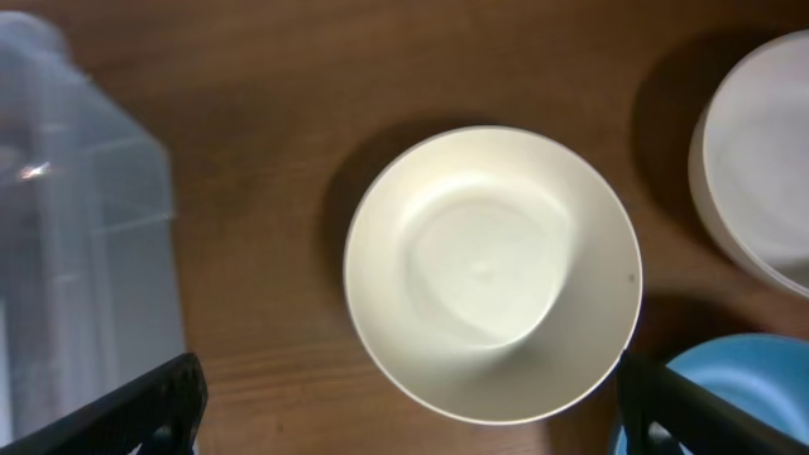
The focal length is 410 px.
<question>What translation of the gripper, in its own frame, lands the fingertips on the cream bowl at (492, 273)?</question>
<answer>2.8 inches right, 3.8 inches down, 8.2 inches forward</answer>
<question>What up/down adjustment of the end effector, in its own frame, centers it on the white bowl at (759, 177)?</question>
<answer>1.2 inches down</answer>
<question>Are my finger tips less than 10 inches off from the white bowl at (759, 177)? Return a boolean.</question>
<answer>false</answer>
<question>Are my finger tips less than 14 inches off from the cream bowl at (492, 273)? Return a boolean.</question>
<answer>true</answer>
